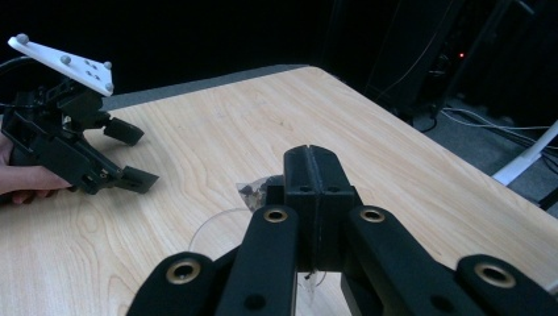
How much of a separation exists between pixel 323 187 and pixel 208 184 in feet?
0.884

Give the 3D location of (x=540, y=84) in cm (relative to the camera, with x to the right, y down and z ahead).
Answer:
(145.2, -40.4, 157.8)

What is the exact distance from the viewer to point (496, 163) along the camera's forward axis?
1497mm

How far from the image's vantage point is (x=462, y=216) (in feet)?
1.156

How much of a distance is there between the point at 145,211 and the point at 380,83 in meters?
1.344

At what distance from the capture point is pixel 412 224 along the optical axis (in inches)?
13.08

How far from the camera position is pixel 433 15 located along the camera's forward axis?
1205mm

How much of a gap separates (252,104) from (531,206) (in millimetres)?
423

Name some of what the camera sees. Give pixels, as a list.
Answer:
- small packet [254, 191]

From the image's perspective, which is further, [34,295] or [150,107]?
[150,107]

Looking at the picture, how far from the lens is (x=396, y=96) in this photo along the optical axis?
4.825ft

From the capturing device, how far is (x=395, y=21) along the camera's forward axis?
1.219 meters

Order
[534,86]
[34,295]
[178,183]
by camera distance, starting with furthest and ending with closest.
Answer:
[534,86] > [178,183] > [34,295]

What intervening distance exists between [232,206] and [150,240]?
3.45 inches

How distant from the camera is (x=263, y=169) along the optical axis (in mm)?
367

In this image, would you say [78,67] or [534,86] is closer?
[78,67]

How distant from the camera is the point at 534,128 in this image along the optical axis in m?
1.656

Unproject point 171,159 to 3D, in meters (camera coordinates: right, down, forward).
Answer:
(-0.133, 0.003, 0.357)
